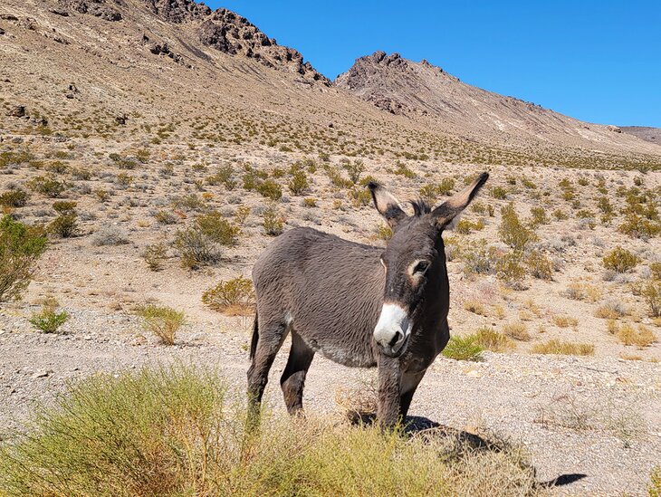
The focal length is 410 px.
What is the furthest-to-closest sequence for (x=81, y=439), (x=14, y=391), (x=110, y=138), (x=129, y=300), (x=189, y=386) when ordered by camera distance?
(x=110, y=138) → (x=129, y=300) → (x=14, y=391) → (x=189, y=386) → (x=81, y=439)

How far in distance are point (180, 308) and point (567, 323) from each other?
34.8 feet

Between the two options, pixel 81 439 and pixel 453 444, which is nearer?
pixel 81 439

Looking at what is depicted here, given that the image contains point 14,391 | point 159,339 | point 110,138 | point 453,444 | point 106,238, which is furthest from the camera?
point 110,138

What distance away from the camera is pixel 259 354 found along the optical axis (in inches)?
170

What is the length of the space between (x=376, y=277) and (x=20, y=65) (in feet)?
218

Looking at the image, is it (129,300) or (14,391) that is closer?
(14,391)

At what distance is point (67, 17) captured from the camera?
7338 cm

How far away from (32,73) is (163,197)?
45.5m

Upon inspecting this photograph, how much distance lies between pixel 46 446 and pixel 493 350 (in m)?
8.67

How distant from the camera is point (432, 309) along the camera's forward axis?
10.6 feet

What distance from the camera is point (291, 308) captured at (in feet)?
13.9

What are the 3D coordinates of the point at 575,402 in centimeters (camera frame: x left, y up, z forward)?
(-356, -224, 595)

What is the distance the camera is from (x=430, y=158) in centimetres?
4309

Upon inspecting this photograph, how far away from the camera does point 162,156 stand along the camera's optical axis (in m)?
30.9

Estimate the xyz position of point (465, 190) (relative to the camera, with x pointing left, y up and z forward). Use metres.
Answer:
(-1.06, 0.45, 3.21)

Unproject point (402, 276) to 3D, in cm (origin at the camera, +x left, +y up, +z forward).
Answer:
(-51, -20, 288)

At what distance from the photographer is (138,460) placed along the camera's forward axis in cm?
257

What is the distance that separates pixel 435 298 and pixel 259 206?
58.9 ft

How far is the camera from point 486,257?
16297 mm

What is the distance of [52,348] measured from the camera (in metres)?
6.99

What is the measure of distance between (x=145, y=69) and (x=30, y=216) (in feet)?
211

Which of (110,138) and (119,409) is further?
(110,138)
